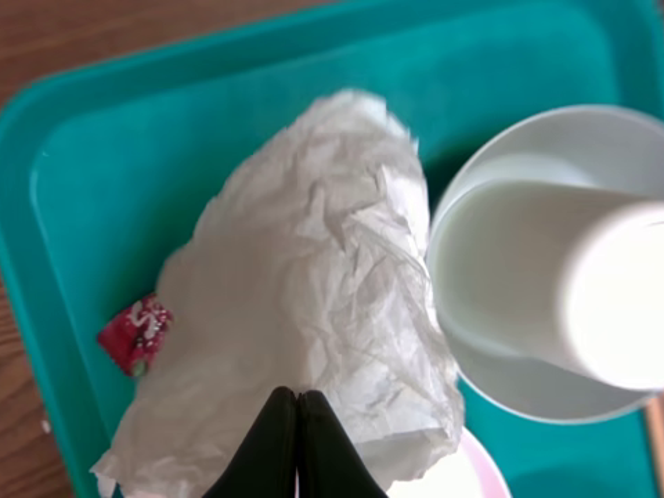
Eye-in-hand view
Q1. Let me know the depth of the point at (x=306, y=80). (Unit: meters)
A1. 0.205

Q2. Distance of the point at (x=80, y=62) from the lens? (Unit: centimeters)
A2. 19.3

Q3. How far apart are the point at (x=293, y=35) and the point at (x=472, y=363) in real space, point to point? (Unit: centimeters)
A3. 15.8

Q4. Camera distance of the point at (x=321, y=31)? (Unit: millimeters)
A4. 198

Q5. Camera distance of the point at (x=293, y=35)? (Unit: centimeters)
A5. 19.6

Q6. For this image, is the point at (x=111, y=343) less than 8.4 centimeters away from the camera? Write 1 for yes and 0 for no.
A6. 0

